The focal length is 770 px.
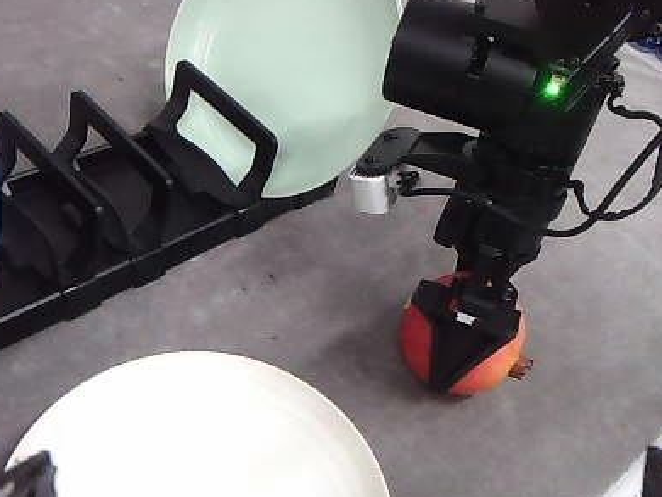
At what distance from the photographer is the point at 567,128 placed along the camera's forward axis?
391 millimetres

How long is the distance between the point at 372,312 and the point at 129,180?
0.657ft

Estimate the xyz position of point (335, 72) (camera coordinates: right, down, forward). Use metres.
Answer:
(0.003, -0.131, 0.581)

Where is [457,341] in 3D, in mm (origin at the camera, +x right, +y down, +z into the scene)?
(77, 57, 466)

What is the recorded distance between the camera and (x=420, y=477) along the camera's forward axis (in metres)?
0.47

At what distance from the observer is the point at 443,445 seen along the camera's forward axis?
0.49 m

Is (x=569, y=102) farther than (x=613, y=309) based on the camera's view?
No

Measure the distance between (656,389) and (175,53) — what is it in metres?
0.45

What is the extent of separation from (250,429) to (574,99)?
10.23 inches

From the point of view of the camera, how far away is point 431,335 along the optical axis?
48.0cm

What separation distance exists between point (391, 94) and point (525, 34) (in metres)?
0.07

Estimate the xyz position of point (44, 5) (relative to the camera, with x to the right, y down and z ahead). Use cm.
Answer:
(-25.9, -22.0, 72.2)

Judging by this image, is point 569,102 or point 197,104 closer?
point 569,102

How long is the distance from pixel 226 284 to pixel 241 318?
0.03 metres

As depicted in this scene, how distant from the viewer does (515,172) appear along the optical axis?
0.41m

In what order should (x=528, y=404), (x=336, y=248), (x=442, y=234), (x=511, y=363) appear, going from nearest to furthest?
(x=442, y=234), (x=511, y=363), (x=528, y=404), (x=336, y=248)

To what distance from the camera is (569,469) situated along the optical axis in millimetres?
498

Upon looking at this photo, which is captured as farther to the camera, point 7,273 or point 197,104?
point 197,104

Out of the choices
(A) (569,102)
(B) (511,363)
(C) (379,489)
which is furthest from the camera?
(B) (511,363)

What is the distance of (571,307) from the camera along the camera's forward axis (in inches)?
23.95

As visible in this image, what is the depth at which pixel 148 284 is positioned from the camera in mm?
526

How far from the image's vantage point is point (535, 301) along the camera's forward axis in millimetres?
603

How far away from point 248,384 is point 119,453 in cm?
8.4
